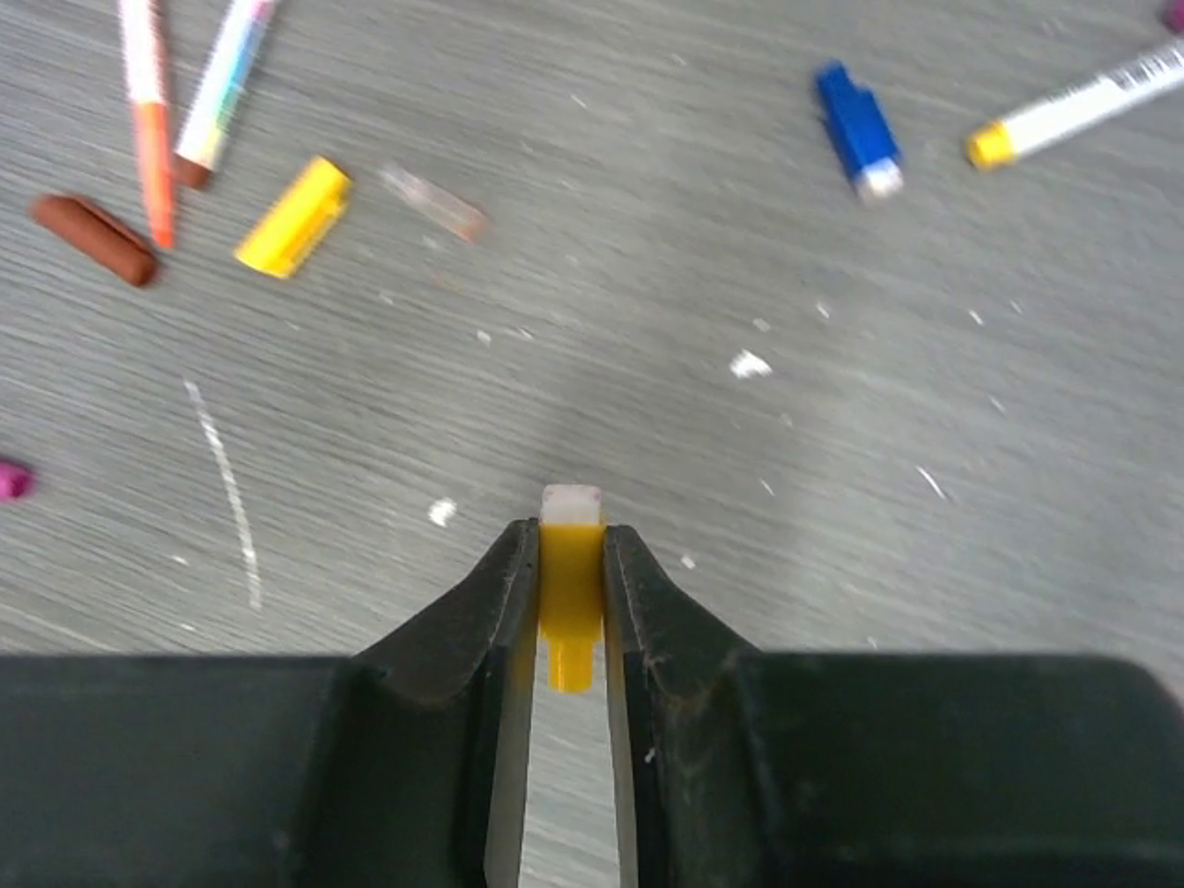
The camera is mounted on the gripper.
What size is the brown pen cap at column 71, row 217 along its longest edge (metres)? No need to be exact. Leave out the unit.
Answer:
0.04
Is the brown pen cap at column 71, row 217's width bigger than 0.031 m? Yes or no?
Answer:
No.
how long is the thing, the yellow cap at column 293, row 226
(Unit: metres) No need to be exact. Leave out the unit.
Answer:
0.04
